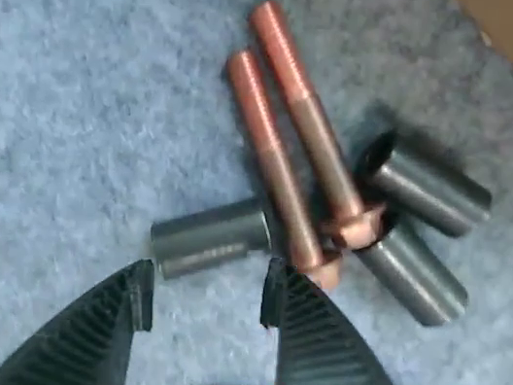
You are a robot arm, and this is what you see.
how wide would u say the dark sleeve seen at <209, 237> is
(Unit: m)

About 0.018 m.

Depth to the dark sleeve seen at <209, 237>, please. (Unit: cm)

About 13.6 cm.

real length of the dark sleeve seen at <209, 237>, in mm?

About 39 mm.

